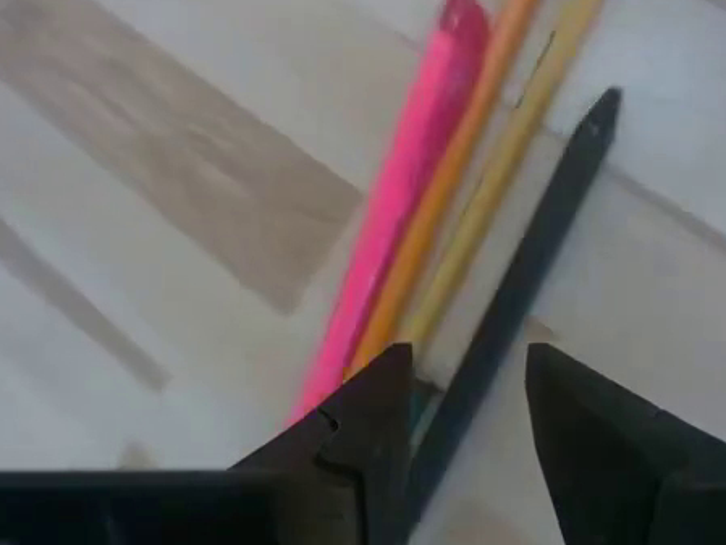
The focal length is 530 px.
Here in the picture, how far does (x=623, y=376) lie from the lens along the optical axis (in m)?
0.129

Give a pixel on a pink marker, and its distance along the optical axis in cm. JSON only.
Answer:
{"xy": [396, 220], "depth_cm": 14.6}

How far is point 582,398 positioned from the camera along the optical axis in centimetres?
7.5

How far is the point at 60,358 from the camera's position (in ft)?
0.683

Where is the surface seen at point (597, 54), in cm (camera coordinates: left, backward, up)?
(-6.1, -13.0, 5.7)

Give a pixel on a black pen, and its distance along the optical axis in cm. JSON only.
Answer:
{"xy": [534, 253], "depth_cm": 13.6}

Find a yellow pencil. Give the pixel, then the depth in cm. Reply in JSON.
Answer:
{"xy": [526, 117], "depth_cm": 13.6}

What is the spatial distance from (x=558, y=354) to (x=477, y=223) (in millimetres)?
55

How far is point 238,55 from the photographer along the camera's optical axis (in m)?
0.173

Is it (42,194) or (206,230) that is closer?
(206,230)

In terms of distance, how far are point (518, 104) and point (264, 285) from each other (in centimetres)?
9.5

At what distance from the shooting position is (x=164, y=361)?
189 mm

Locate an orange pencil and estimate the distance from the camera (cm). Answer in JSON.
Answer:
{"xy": [469, 141], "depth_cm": 14.2}

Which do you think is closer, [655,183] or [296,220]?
[655,183]

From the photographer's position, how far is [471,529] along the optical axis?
147mm

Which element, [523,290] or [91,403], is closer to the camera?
[523,290]

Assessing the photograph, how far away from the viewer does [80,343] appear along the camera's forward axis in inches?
8.03

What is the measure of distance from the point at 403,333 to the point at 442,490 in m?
0.047

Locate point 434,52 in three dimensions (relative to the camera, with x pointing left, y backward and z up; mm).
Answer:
(-19, -139, 59)

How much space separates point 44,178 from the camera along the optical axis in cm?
20.8

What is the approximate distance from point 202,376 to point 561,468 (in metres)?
0.131
